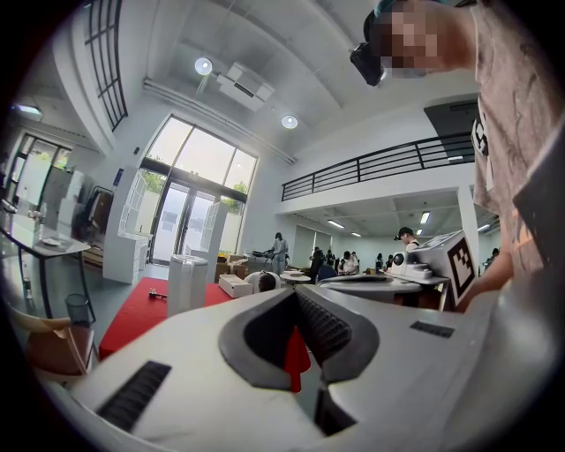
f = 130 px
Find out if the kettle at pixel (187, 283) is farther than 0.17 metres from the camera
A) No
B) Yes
B) Yes
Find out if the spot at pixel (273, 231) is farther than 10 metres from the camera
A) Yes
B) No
B) No
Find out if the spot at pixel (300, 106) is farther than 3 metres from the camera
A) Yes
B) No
A) Yes
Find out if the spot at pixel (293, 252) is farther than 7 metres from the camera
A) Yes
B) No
B) No
